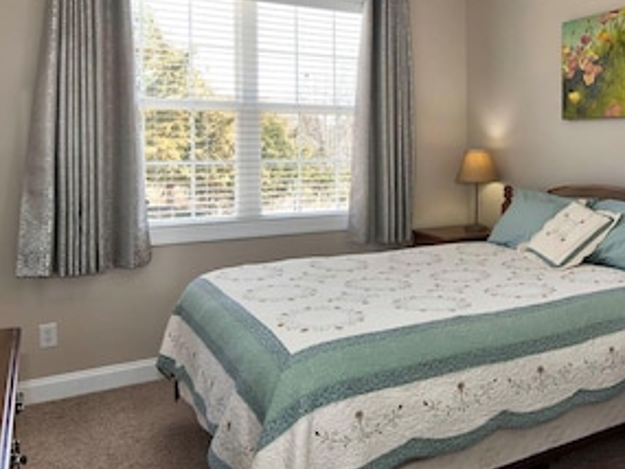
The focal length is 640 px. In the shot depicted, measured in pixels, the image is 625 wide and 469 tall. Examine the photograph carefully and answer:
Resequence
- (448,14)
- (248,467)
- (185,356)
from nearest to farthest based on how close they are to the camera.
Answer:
(248,467) < (185,356) < (448,14)

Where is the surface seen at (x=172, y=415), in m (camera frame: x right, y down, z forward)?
(-0.64, 0.86, 3.45)

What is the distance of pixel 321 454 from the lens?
1908 mm

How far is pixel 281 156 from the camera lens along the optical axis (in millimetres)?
4122

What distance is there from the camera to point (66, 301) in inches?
147

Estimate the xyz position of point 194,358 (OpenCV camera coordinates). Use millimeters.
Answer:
(-425, 460, 2684)

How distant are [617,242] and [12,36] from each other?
125 inches

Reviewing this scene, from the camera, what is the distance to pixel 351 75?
166 inches

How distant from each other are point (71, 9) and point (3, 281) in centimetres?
141

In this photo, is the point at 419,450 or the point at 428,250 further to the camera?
the point at 428,250

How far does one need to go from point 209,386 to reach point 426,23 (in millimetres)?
2993

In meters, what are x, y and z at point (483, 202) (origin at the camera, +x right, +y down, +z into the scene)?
(1.26, -0.24, 4.53)

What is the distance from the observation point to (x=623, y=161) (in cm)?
326

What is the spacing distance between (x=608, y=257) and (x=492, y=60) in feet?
6.29

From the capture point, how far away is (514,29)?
3990 millimetres

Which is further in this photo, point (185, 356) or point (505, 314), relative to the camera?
point (185, 356)

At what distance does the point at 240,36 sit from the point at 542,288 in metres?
2.40

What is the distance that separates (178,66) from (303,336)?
88.9 inches

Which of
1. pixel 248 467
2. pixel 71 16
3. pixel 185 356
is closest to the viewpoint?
pixel 248 467

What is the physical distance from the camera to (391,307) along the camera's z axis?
2351mm

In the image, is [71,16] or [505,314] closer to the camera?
[505,314]

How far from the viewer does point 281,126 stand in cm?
409

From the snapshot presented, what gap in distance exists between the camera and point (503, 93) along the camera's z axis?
4.15m
